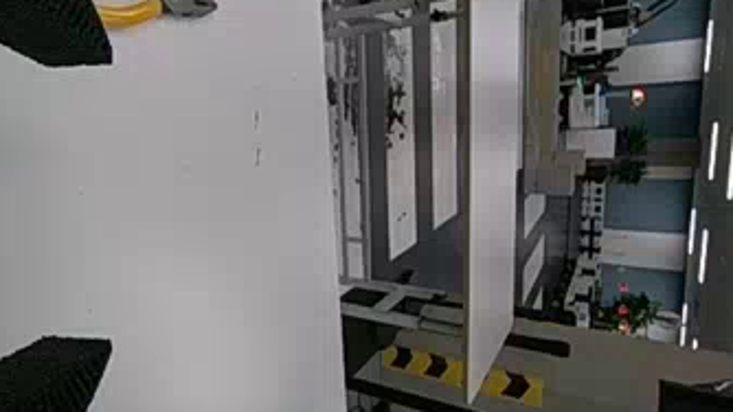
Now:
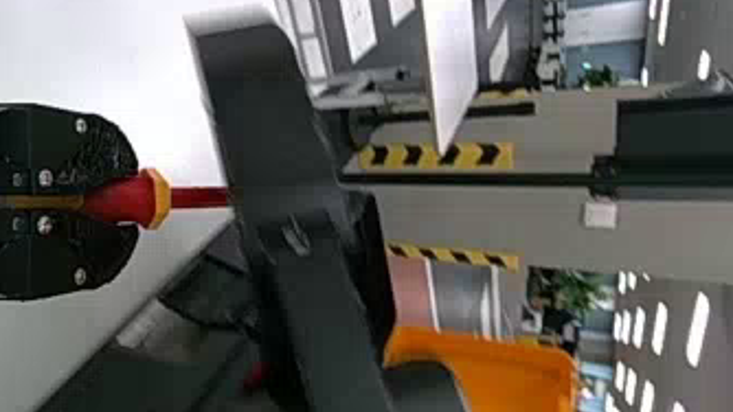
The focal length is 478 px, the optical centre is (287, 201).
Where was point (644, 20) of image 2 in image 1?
[682, 254]
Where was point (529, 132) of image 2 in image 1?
[563, 374]
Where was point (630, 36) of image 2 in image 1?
[669, 267]
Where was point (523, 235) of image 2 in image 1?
out of view
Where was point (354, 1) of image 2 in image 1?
[401, 203]
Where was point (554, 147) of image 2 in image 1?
[587, 394]
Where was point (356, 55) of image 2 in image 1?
[394, 254]
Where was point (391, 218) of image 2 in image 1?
out of view
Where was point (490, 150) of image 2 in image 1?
[519, 380]
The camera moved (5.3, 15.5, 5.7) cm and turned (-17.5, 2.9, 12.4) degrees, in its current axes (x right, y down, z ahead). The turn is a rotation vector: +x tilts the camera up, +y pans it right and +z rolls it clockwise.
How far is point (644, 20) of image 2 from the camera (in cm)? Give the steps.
Match in image 1: (682, 254)
Lens distortion: small
Without the rotation = (682, 254) rotated by (17.5, -2.9, -12.4) degrees = (644, 24)
Parallax in y = 24 − 20 = 4 px, too small to triangulate
Depth by eye ≈ 1052.8 cm
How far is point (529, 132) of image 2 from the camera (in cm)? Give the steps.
Match in image 1: (563, 374)
Lens distortion: small
Without the rotation = (563, 374) rotated by (17.5, -2.9, -12.4) degrees = (534, 164)
Parallax in y = 164 − 132 = 32 px
Pixels from centre = 164 − 201 = -37 px
Depth = (focal length × move down − pixels from centre × move ahead) ÷ parallax = (478 × 15.5 − (-37) × 5.7) ÷ 32 = (7409 − (-210.9)) ÷ 32 = 7619.9 ÷ 32 = 238.1 cm
